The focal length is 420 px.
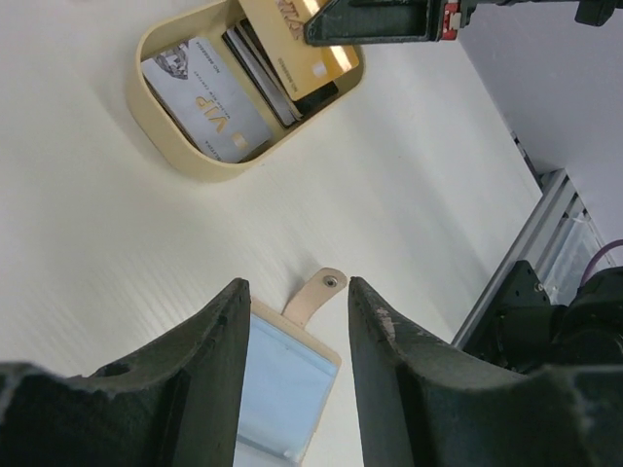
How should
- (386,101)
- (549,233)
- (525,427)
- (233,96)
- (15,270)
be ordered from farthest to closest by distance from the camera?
(549,233) → (386,101) → (233,96) → (15,270) → (525,427)

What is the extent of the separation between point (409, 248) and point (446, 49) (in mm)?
265

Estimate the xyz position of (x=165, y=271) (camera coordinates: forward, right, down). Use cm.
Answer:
(26.3, -9.2, 2.4)

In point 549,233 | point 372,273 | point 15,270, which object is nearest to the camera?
point 15,270

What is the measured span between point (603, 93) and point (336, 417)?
51.8cm

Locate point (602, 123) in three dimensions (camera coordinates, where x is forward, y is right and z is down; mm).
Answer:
(552, 379, -144)

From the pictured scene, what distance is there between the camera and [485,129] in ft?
1.68

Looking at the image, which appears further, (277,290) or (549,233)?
(549,233)

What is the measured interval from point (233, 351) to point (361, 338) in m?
0.03

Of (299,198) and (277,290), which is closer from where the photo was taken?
(277,290)

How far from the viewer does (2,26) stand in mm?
238

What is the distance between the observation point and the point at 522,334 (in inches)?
15.71

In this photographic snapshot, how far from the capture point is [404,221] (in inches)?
15.64

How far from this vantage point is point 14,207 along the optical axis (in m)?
0.22

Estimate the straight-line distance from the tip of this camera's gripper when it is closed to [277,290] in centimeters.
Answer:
16.0

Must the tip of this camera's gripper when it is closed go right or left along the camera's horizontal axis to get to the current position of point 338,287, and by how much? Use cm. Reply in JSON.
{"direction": "right", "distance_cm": 2.4}

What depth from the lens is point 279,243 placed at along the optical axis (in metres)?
0.32

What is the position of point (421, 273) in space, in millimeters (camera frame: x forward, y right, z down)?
(397, 103, 38)

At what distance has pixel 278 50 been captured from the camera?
287 mm

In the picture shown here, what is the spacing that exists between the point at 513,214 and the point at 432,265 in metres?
0.17

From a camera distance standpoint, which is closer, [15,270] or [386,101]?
[15,270]

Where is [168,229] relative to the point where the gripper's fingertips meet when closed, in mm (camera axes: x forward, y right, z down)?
(120, -87, -22)

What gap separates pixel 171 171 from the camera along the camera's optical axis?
0.912ft

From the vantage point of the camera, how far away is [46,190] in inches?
9.21

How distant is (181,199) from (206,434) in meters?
0.22

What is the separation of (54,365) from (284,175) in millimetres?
197

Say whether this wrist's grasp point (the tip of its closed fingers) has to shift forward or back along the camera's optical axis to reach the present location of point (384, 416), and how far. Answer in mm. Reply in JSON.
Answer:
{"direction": "back", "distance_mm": 70}
